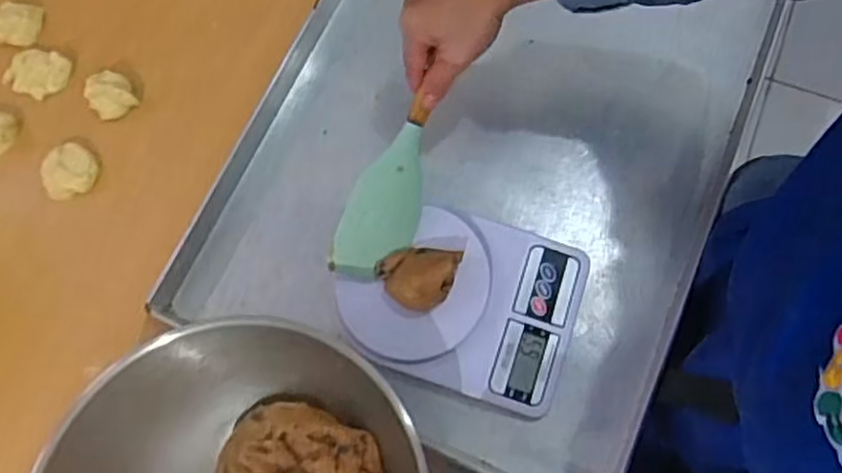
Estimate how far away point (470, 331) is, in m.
0.58
